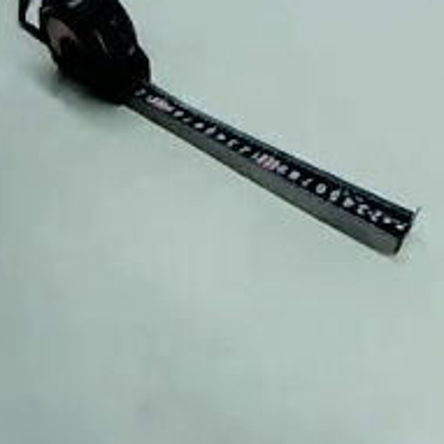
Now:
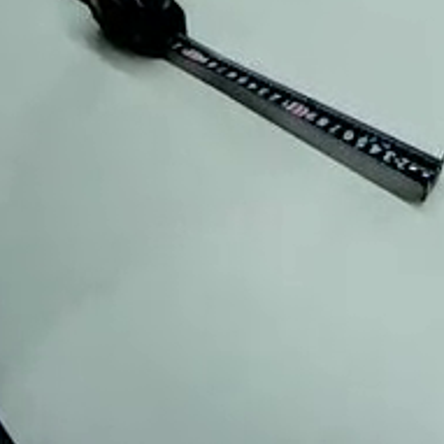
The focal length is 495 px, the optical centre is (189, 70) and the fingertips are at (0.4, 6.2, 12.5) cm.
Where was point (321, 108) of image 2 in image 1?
[293, 161]
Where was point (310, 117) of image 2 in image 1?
[281, 170]
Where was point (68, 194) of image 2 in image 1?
[32, 243]
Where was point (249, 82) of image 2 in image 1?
[217, 133]
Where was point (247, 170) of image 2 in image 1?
[216, 220]
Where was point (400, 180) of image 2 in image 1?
[373, 233]
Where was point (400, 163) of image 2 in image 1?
[374, 216]
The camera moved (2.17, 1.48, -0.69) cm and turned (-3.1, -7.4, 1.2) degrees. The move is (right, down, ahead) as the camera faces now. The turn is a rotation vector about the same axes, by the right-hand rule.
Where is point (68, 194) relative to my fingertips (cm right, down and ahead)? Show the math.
Match in image 1: (32, 243)
Lens distortion: too large to triangulate
Depth by eye: about 31.9 cm
Right of the camera: about -8.2 cm
Down from the camera: about 8.3 cm
From the fingertips = (right, down, depth) - fingertips = (-8.2, 8.3, 31.9) - (0.4, 6.2, 12.5) = (-8.6, 2.1, 19.4) cm
Between the fingers? no
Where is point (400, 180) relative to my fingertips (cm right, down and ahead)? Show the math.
Match in image 1: (373, 233)
Lens distortion: large, but it mostly cancels out here
With the camera's turn undone = (373, 233) rotated by (3.1, 7.4, -1.2) degrees = (449, 208)
Shift in x = 449 - 400 = 49 px
Pixels from centre = 449 - 189 = 260 px
Depth = (focal length * move right - pixels from centre * move ahead) / shift = (495 * 2.17 - 260 * (-0.69)) / 49 = (1074.15 - (-179.4)) / 49 = 1253.55 / 49 = 25.6 cm
Right of the camera: about 11.8 cm
Down from the camera: about 6.2 cm
From the fingertips = (right, down, depth) - fingertips = (11.8, 6.2, 25.6) - (0.4, 6.2, 12.5) = (11.4, 0.0, 13.1) cm
Between the fingers? no
